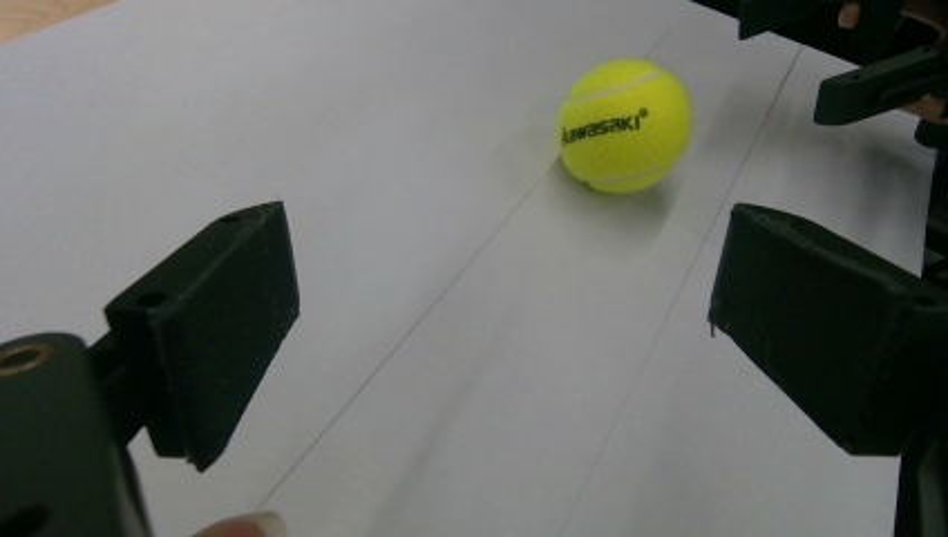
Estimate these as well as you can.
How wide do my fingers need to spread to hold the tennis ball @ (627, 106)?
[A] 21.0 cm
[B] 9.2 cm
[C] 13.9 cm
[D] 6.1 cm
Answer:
D
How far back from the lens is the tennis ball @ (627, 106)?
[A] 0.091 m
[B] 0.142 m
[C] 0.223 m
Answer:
C
